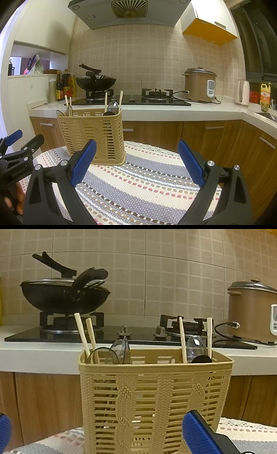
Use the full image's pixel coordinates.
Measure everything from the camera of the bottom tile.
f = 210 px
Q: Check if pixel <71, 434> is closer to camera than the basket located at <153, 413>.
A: no
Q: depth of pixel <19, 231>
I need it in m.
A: 0.85 metres
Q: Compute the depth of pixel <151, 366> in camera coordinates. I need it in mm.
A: 219 millimetres
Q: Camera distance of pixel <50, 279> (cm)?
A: 55 centimetres
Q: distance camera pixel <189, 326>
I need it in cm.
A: 75 centimetres
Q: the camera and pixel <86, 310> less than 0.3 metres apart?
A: no
